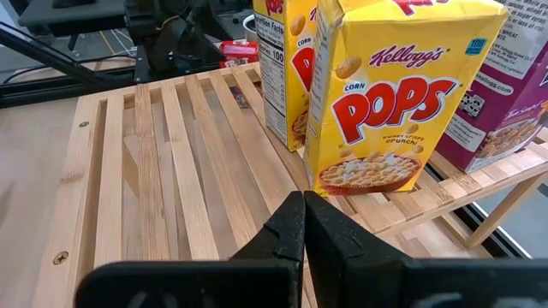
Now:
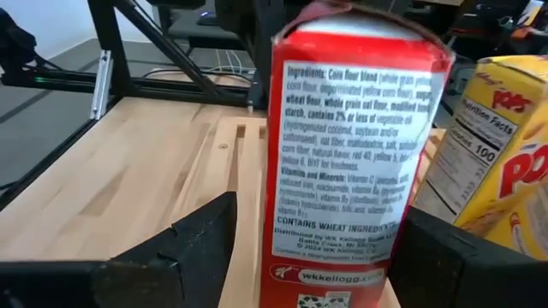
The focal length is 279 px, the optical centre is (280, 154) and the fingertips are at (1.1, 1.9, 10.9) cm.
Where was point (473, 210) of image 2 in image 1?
[293, 108]
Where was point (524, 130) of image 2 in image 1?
[288, 27]
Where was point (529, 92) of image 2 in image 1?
out of view
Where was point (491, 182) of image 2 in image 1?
[292, 80]
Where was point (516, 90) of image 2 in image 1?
out of view
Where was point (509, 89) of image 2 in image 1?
out of view
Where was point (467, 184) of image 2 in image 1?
[280, 87]
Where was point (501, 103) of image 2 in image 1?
[271, 9]
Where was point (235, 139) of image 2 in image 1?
[97, 115]
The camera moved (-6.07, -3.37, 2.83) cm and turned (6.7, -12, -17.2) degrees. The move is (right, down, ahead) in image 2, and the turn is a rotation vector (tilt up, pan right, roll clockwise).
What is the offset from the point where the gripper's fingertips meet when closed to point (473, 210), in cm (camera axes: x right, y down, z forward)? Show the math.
Same point in image 1: (293, 108)
Lens distortion: small
Without the rotation = (293, 108) rotated by (-6.7, 12, 17.2) degrees = (360, 155)
Disparity in x = 360 - 473 = -113 px
Pixels from centre = 360 - 280 = 80 px
Depth = (focal length * move right - pixels from centre * move ahead) / disparity = (279 * (-6.07) - 80 * 2.83) / (-113) = (-1693.53 - 226.4) / (-113) = -1919.93 / (-113) = 17.0 cm
Right of the camera = (x - centre x) * depth / focal length = (473 - 280) * 17.0 / 279 = 11.8 cm
Down from the camera = (y - centre y) * depth / focal length = (210 - 154) * 17.0 / 279 = 3.4 cm
From the fingertips = (right, down, depth) - fingertips = (11.8, 3.4, 17.0) - (1.1, 1.9, 10.9) = (10.7, 1.5, 6.1) cm
If I closed now, would that point be between the fingertips? no
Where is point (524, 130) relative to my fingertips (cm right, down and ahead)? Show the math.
Same point in image 1: (288, 27)
Lens distortion: small
Without the rotation = (288, 27) rotated by (-6.7, 12, 17.2) degrees = (378, 76)
Disparity in x = 378 - 524 = -146 px
Pixels from centre = 378 - 280 = 98 px
Depth = (focal length * move right - pixels from centre * move ahead) / disparity = (279 * (-6.07) - 98 * 2.83) / (-146) = (-1693.53 - 277.34) / (-146) = -1970.87 / (-146) = 13.5 cm
Right of the camera ≈ 12.0 cm
Down from the camera ≈ -1.2 cm
From the fingertips = (right, down, depth) - fingertips = (12.0, -1.2, 13.5) - (1.1, 1.9, 10.9) = (10.9, -3.1, 2.6) cm
If I closed now, would that point be between the fingertips? no
